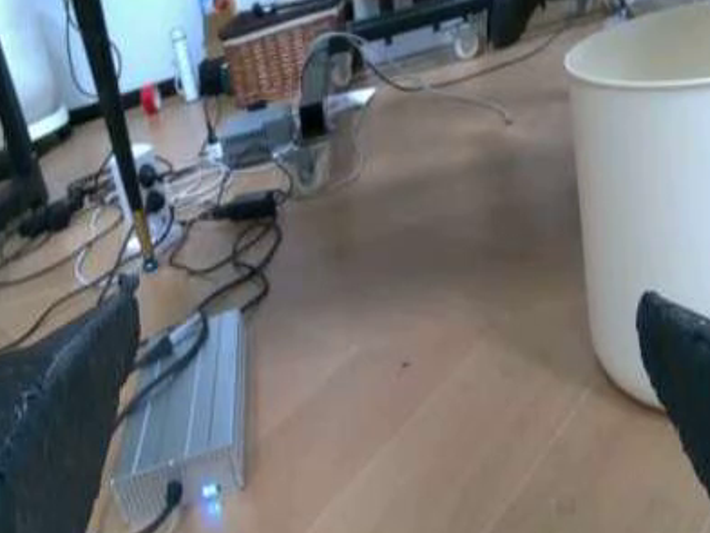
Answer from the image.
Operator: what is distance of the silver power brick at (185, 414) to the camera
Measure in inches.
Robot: 26.0in
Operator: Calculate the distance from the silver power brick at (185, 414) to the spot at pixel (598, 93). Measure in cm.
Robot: 48.7cm
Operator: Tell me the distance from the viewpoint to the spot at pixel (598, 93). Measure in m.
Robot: 0.499m
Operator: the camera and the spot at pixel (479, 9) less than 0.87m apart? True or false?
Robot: False
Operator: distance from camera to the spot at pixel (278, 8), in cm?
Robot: 200.6cm
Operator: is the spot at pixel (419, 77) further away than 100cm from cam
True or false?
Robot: True
